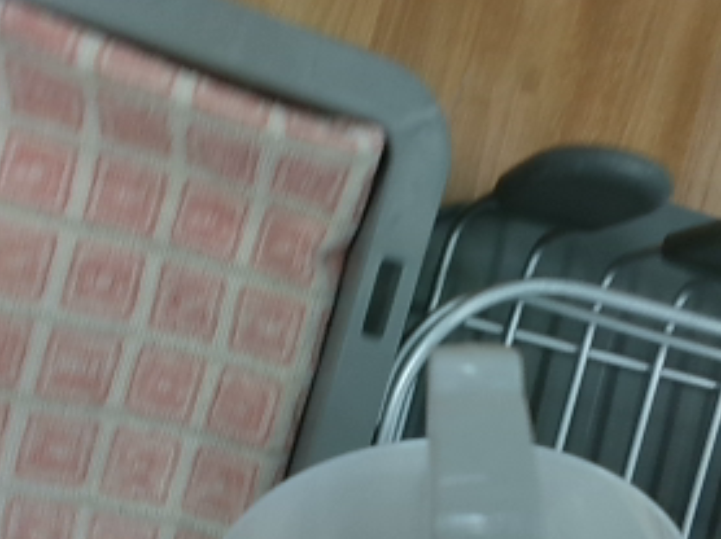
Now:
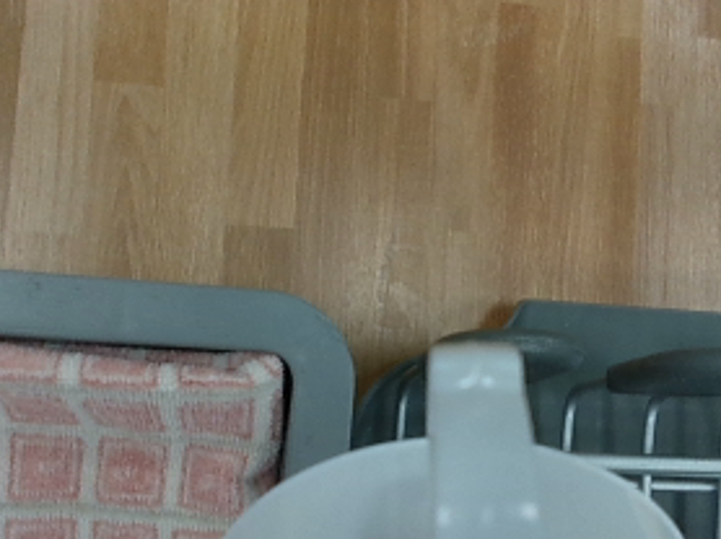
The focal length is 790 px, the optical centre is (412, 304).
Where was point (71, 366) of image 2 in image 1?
[186, 83]
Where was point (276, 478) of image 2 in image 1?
[343, 261]
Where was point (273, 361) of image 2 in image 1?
[377, 133]
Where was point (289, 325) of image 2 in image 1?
[401, 103]
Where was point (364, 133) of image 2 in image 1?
out of view
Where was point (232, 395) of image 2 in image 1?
[335, 157]
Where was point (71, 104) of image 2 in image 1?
out of view
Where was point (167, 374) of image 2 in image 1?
[277, 117]
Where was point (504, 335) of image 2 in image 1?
[613, 156]
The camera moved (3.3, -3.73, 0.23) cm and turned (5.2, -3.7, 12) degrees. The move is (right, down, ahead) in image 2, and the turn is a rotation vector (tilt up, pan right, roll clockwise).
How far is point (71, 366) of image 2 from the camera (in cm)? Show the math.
Match in image 1: (186, 83)
Lens distortion: small
With the camera's turn undone = (186, 83) rotated by (-5.2, 3.7, -12) degrees = (212, 206)
Parallax in y = 206 - 366 = -160 px
Pixels from centre = 206 - 304 = -98 px
Depth = (focal length * move down - pixels from centre * move ahead) / parallax = (790 * (-3.73) - (-98) * 0.23) / (-160) = (-2946.7 - (-22.54)) / (-160) = -2924.16 / (-160) = 18.3 cm
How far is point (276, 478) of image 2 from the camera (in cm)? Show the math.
Match in image 1: (343, 261)
Lens distortion: small
With the camera's turn undone = (343, 261) rotated by (-5.2, 3.7, -12) degrees = (394, 342)
Parallax in y = 342 - 478 = -136 px
Pixels from centre = 342 - 304 = 38 px
Depth = (focal length * move down - pixels from centre * move ahead) / parallax = (790 * (-3.73) - 38 * 0.23) / (-136) = (-2946.7 - 8.74) / (-136) = -2955.44 / (-136) = 21.7 cm
